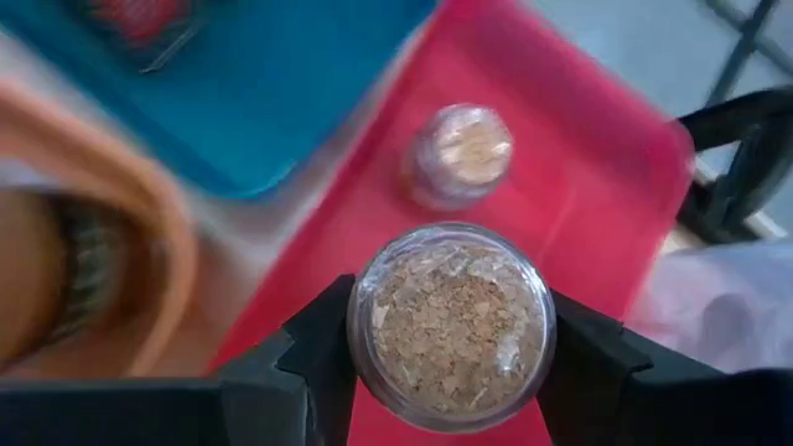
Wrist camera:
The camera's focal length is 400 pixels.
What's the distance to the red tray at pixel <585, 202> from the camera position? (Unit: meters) 0.227 meters
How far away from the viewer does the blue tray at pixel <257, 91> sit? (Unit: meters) 0.198 meters
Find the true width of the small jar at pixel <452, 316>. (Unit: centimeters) 4.0 centimeters
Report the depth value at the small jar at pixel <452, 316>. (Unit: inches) 2.9 inches
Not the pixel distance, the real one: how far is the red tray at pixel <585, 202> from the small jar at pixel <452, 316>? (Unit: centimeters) 18.3 centimeters
